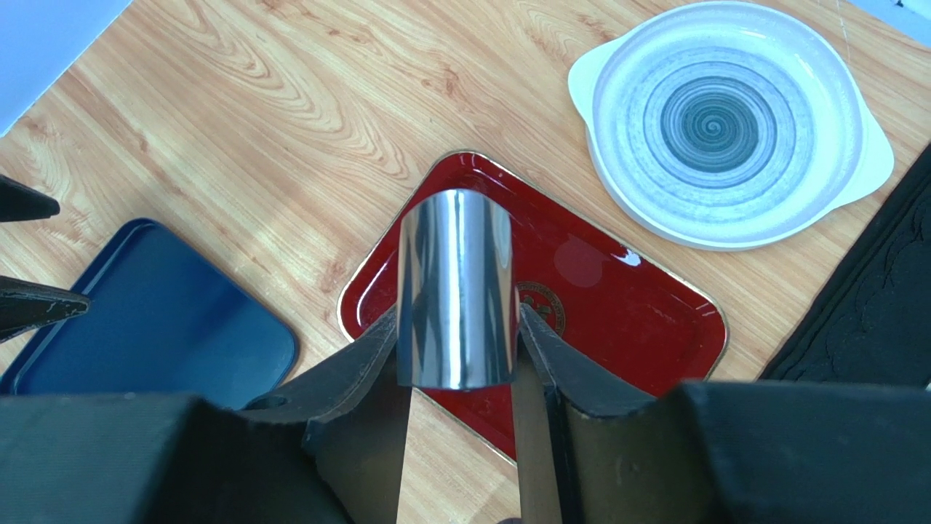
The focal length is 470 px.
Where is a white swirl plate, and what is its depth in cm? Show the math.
Location: (738, 143)
Opposite edges: (606, 188), (843, 62)
Size in pixels = √((843 − 606)² + (188 − 62)²) = 268 px
Physical size ≈ 18.9 cm
Depth = focal length × physical size ÷ size in pixels = 470 × 18.9 ÷ 268 = 33.1 cm
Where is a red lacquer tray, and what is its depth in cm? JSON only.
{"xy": [622, 308], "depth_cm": 33.6}
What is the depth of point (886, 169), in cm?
31.0
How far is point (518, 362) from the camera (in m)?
0.112
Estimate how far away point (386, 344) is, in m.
0.108
